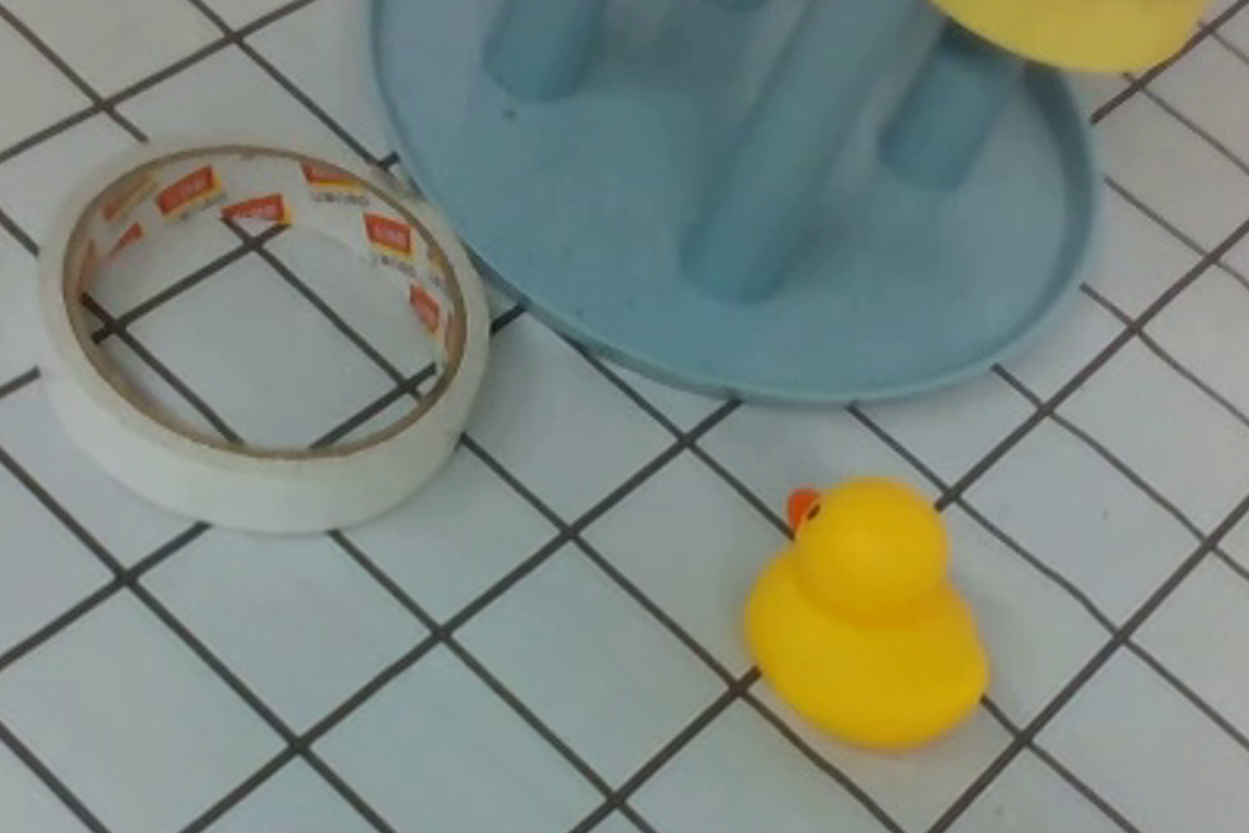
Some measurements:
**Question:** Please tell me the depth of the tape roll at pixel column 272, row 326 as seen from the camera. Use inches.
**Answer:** It's roughly 15.8 in from the lens.

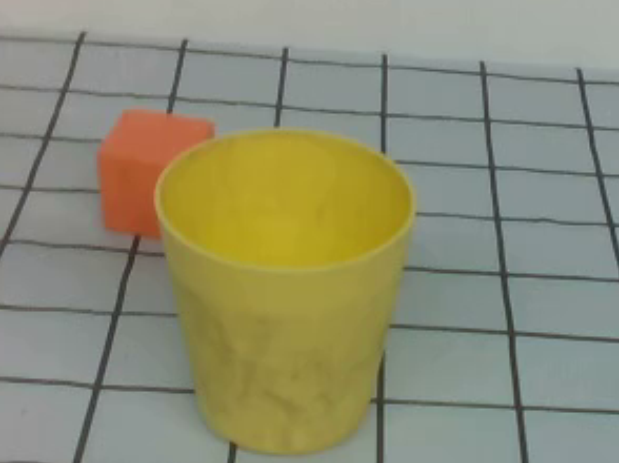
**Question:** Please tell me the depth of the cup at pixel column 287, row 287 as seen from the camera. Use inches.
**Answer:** It's roughly 13.8 in from the lens.

